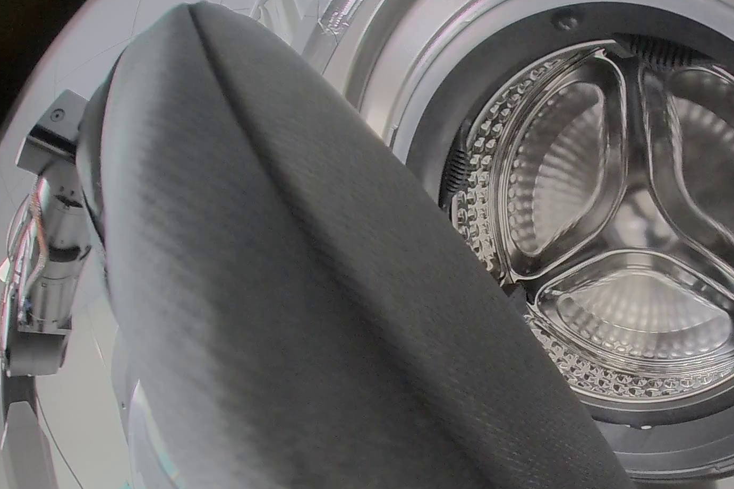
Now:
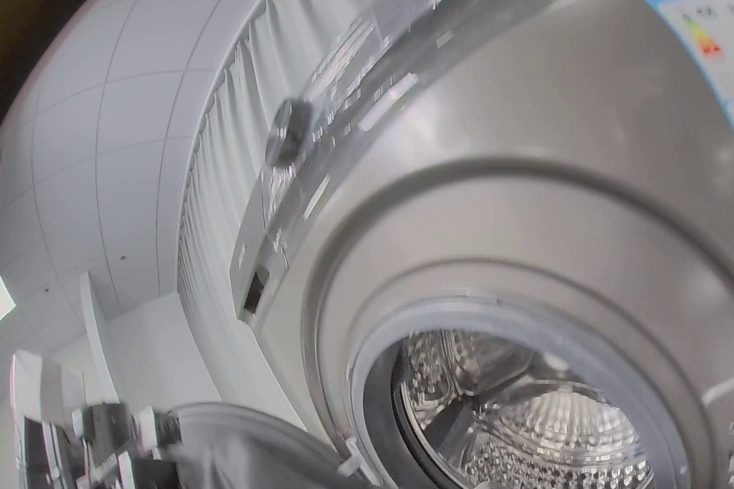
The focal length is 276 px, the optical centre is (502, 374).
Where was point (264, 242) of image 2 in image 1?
[314, 33]
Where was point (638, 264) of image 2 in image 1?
out of view
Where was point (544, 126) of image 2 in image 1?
out of view
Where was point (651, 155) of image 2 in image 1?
out of view
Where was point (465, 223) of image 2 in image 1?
out of view
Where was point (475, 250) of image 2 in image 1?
out of view
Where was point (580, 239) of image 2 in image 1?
out of view
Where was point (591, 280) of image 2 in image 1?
out of view
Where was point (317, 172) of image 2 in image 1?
out of view
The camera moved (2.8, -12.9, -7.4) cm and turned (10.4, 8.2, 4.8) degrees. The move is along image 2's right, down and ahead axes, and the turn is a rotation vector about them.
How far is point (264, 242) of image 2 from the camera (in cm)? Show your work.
In image 1: (314, 33)
Lens distortion: too large to triangulate
Depth by eye ≈ 19.5 cm
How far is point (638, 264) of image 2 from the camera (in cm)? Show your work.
In image 1: out of view, so can't triangulate
Depth by eye ≈ 11.4 cm
